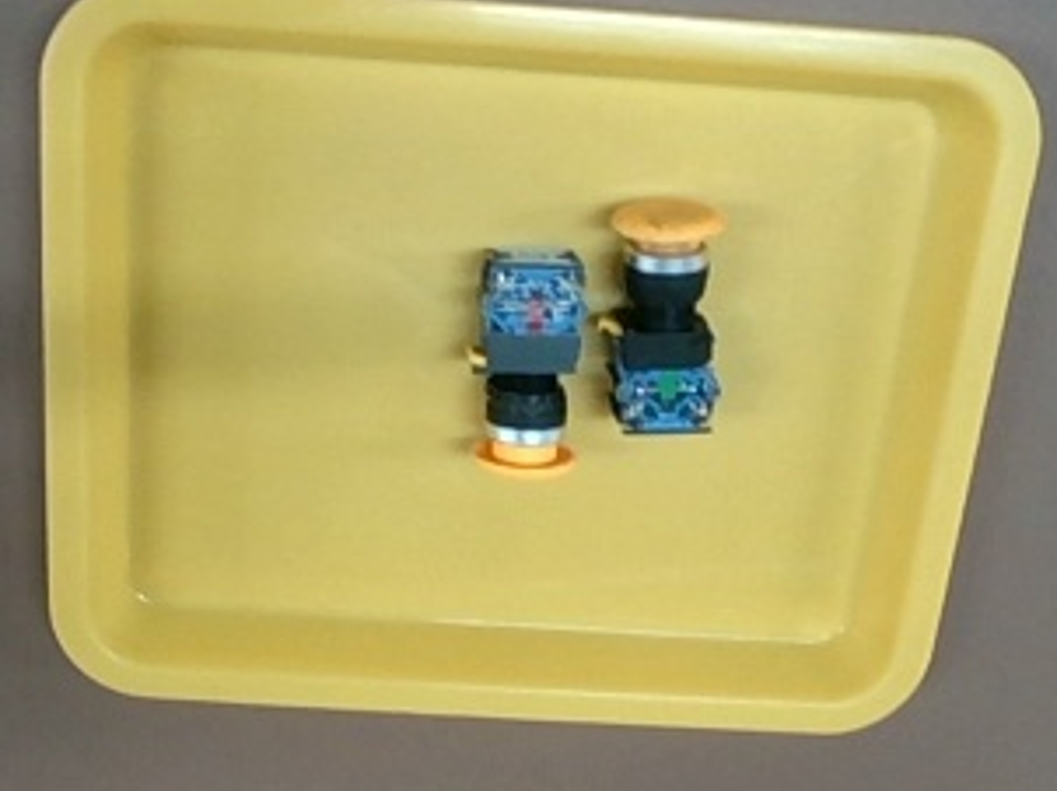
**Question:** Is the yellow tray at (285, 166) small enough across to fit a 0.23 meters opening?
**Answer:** No.

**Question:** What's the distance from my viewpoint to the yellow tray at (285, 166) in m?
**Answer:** As far as I can tell, the yellow tray at (285, 166) is 0.482 meters from the camera.

